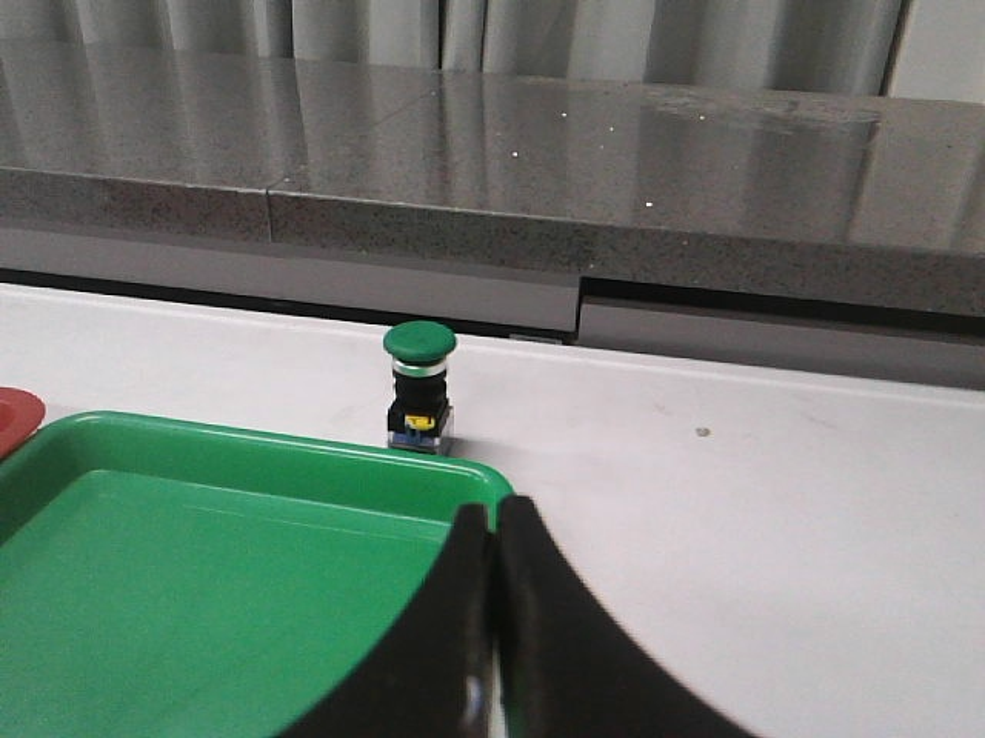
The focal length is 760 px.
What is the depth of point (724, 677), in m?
0.31
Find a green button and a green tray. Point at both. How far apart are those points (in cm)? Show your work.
Green button: pixel (419, 386), depth ~ 39.3 cm
Green tray: pixel (202, 571), depth ~ 34.6 cm
Offset across the image ~ 12.4 cm
Depth offset = 39.3 - 34.6 = 4.7 cm
Straight-line distance = sqrt(offset across the image**2 + depth offset**2) = sqrt(12.4**2 + 4.7**2) = 13.3 cm
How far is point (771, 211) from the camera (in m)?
0.53
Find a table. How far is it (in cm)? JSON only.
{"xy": [770, 509], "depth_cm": 40.1}
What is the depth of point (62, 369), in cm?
50.2
